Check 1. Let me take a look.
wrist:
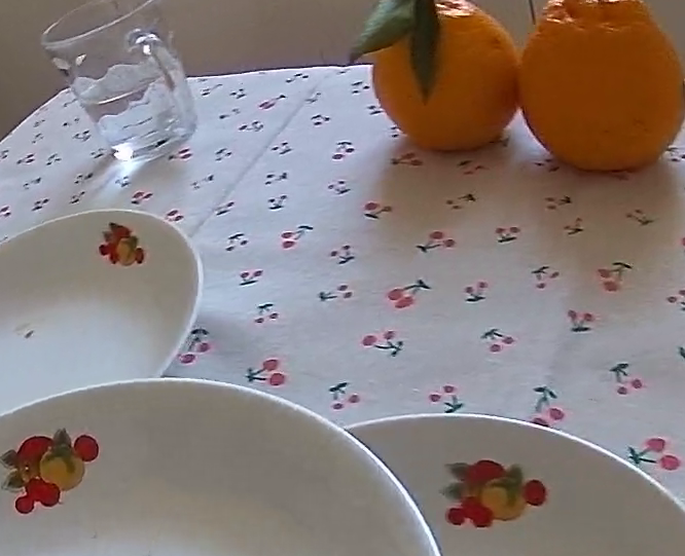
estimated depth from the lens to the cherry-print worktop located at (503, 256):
0.32 m.
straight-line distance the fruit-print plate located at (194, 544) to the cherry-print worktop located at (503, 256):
0.20 m.
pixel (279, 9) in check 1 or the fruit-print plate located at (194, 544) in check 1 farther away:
Pixel (279, 9) in check 1.
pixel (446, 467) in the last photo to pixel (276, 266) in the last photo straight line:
0.16 m.
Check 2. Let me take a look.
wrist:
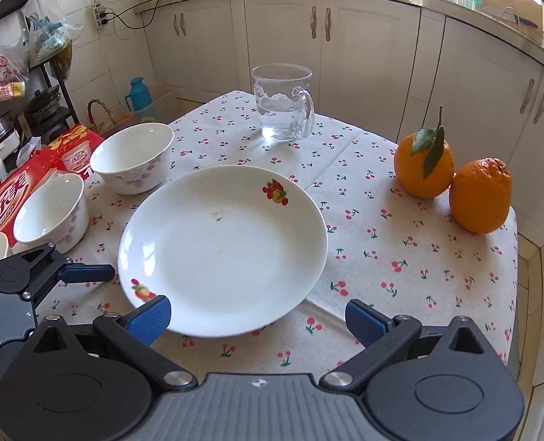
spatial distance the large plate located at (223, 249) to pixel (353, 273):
0.12 m.
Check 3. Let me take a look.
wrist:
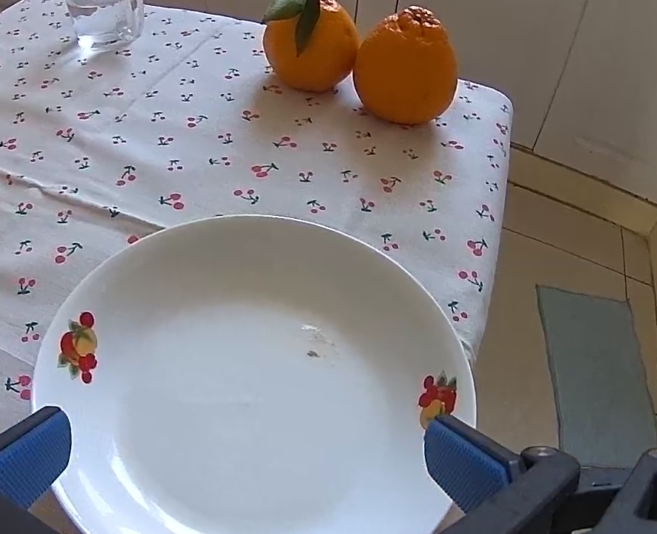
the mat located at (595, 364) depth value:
0.97 m.
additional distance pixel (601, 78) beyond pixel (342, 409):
0.78 m.
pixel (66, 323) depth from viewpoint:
0.22 m.
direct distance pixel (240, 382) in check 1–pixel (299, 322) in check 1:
0.04 m.
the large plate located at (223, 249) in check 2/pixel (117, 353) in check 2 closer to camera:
Pixel (117, 353) in check 2.
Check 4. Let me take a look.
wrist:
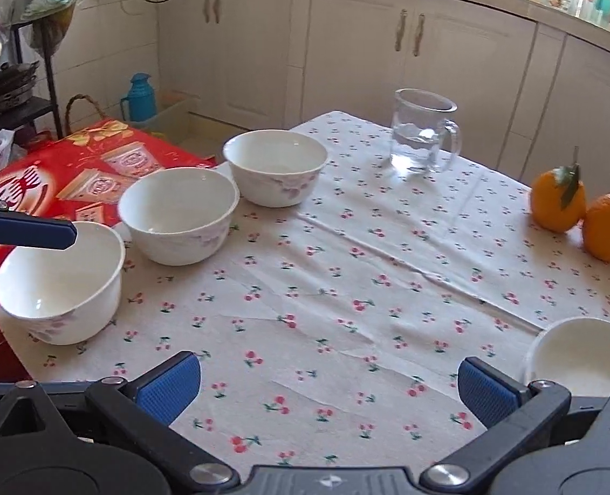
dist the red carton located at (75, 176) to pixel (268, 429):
0.47 m.
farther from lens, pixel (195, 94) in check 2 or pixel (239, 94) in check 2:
Pixel (195, 94) in check 2.
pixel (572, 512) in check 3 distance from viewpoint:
0.08 m.
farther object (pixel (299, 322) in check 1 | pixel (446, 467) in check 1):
Pixel (299, 322) in check 1.
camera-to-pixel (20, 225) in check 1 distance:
0.46 m.
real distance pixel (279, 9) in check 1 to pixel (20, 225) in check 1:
0.89 m.
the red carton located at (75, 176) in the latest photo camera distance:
0.51 m.
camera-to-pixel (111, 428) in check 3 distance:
0.22 m.
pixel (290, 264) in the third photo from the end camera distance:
0.24 m.
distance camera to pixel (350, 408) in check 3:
0.25 m.
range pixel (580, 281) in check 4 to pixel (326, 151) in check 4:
0.32 m.
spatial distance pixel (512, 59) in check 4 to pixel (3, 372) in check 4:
1.29 m.
